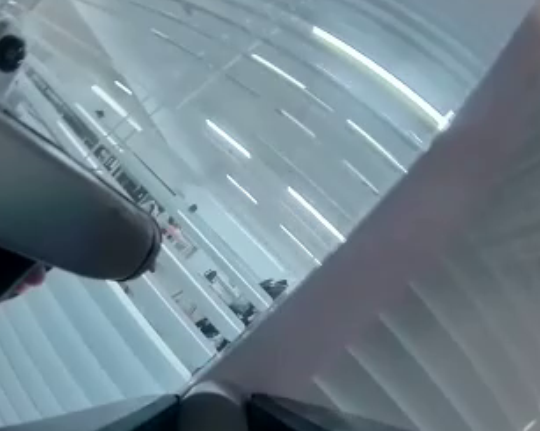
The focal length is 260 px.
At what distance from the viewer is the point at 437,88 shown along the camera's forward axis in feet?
0.653

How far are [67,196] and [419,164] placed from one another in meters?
0.148

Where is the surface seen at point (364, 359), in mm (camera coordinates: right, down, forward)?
(47, 65, 113)

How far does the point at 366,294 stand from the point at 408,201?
0.159ft

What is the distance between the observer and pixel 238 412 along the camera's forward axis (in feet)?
0.283

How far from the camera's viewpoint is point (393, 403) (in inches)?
4.44

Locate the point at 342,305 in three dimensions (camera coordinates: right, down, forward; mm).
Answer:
(32, 38, 111)

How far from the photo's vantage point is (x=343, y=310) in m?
0.111

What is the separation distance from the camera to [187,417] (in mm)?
83

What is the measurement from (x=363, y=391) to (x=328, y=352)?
3.2 centimetres

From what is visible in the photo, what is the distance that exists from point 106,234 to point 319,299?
86mm

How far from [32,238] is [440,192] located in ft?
0.550

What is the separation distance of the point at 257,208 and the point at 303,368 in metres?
0.101

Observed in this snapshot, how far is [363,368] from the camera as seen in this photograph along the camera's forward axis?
0.367 ft

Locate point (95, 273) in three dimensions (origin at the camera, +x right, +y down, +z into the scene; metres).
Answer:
(-0.050, 0.015, 0.064)

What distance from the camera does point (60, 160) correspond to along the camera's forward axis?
5.6cm

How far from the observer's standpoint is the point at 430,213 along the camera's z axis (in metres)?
0.127

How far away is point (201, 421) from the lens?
83 millimetres
